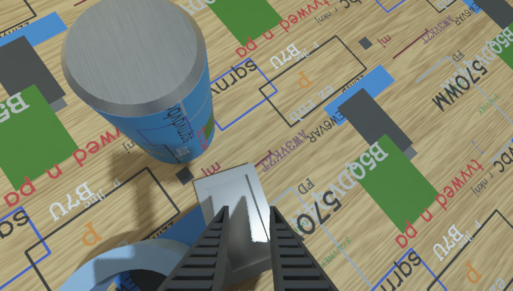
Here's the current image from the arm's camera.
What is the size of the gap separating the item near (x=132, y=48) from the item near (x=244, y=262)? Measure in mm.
19 mm

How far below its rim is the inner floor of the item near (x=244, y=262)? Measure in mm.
8 mm

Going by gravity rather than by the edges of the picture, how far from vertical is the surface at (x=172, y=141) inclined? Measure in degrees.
0 degrees

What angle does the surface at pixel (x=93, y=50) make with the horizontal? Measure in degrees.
0 degrees

